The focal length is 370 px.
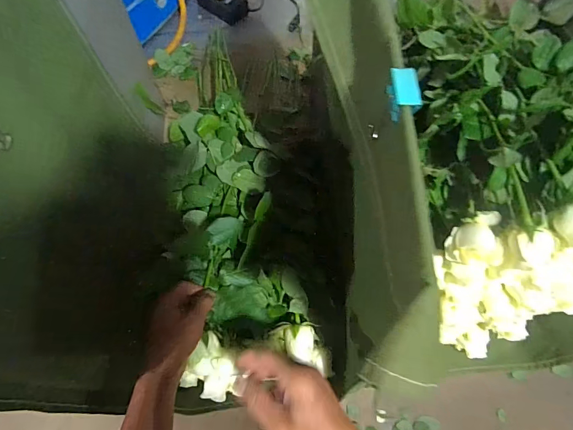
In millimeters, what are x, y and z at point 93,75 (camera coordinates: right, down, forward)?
(-227, -163, 424)

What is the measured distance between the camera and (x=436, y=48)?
1.752 ft

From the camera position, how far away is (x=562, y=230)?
14.36 inches

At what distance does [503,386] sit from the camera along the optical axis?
3.865 feet

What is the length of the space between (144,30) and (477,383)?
4.419 feet

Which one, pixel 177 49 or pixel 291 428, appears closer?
pixel 291 428

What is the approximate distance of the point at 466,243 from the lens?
1.259ft

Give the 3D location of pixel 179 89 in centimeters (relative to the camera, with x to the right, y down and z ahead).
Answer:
(-22.4, -26.2, 76.2)

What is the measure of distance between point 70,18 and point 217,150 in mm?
268

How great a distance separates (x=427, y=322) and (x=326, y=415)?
0.564ft

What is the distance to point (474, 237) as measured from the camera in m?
0.379

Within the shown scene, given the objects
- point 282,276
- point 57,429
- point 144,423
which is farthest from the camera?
point 57,429

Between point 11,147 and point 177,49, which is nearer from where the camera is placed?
point 11,147

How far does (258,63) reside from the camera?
2.524 ft

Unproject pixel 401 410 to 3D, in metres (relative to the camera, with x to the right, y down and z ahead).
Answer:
(0.357, 0.610, 1.160)

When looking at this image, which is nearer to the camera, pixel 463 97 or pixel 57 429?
pixel 463 97

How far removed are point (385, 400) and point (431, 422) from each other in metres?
0.158

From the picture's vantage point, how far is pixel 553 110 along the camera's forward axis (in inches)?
16.52

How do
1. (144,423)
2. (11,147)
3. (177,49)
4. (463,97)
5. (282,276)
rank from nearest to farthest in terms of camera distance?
(11,147), (144,423), (463,97), (282,276), (177,49)

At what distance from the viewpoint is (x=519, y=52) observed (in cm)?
49.7

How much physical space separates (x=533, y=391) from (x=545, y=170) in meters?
1.074

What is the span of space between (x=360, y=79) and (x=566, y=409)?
1.360 m

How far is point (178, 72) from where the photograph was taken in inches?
30.53
